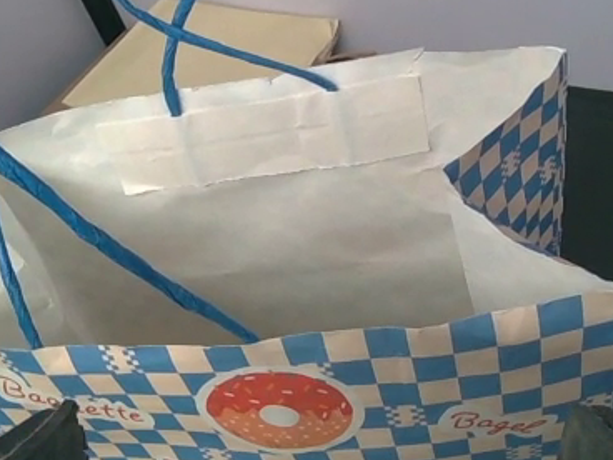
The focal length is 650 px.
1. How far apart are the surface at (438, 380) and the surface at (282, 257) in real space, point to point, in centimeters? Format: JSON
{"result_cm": 18.3}
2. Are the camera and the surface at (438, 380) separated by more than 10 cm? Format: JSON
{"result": true}
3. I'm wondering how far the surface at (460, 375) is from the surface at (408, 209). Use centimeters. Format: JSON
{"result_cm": 14.9}
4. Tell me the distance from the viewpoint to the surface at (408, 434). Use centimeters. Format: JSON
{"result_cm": 20.9}
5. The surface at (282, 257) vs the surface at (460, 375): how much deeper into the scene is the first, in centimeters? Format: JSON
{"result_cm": 17.5}
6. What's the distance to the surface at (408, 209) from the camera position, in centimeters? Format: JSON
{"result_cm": 32.5}
